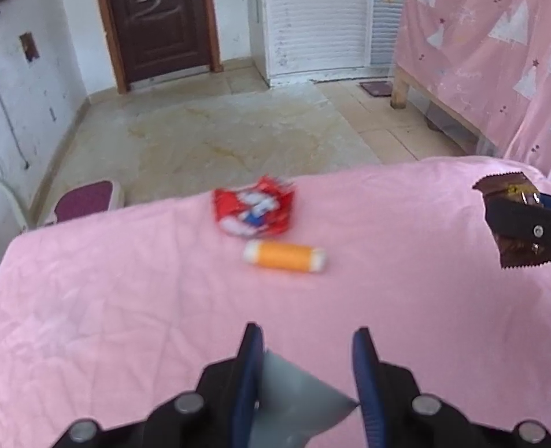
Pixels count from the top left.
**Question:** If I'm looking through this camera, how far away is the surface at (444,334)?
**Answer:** About 0.203 m from the camera.

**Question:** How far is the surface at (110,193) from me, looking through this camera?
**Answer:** 1.428 m, roughly.

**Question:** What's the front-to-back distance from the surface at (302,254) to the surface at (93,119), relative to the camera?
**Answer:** Close to 2.123 m.

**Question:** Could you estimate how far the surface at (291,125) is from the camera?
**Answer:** 1.982 m.

